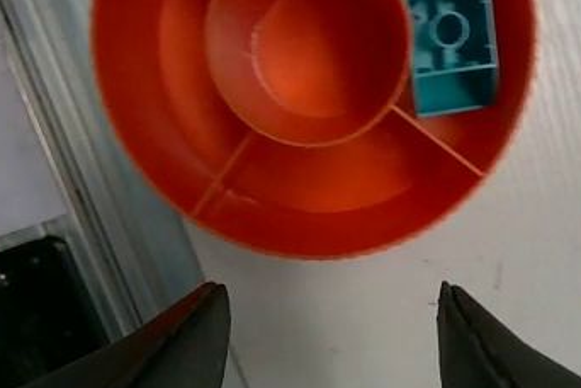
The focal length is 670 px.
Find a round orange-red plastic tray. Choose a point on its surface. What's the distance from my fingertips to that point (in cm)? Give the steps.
Where the fingertips would meet: at (332, 298), depth: about 14.9 cm
Round orange-red plastic tray: at (286, 11), depth: about 27.9 cm
Ahead = object depth - fingertip depth = 27.9 - 14.9 = 13.0 cm
Right of the fingertips: about -2.5 cm
Down from the fingertips: about -10.6 cm
Straight-line distance = sqrt(ahead^2 + right^2 + down^2) = sqrt(13.0^2 + (-2.5)^2 + (-10.6)^2) = 17.0 cm
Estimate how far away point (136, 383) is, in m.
0.09
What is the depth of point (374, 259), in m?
0.34
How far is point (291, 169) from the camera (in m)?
0.28
